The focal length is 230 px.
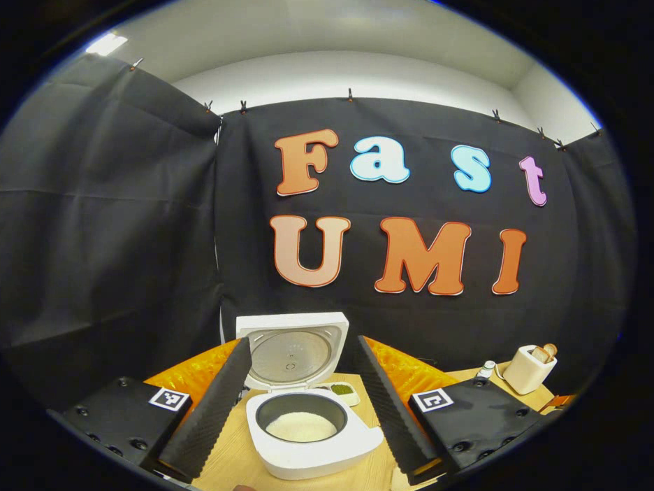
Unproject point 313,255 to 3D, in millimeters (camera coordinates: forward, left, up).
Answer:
(893, 54, -46)

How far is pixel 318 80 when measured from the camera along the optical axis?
0.902 metres

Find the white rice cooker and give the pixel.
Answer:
(313, 443)

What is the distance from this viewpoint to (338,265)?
86.9cm

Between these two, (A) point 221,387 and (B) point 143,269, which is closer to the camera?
(A) point 221,387

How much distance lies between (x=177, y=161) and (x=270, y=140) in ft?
1.439

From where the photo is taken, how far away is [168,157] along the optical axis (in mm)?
637

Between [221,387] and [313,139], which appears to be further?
[313,139]

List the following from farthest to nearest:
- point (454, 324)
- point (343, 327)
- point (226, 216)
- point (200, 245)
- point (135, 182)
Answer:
point (226, 216) → point (200, 245) → point (454, 324) → point (135, 182) → point (343, 327)

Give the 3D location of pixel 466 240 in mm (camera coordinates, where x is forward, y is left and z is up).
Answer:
(765, -557, 26)

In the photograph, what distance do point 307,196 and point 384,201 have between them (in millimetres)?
312

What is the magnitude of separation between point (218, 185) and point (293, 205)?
403 mm

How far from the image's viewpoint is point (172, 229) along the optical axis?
700 mm

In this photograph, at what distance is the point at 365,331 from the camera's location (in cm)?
84.8

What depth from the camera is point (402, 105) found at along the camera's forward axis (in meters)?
0.808

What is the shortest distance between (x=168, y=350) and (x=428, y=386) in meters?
0.926

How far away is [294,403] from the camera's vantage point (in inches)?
17.43

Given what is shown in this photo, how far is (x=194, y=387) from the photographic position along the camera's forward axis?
2.79 inches
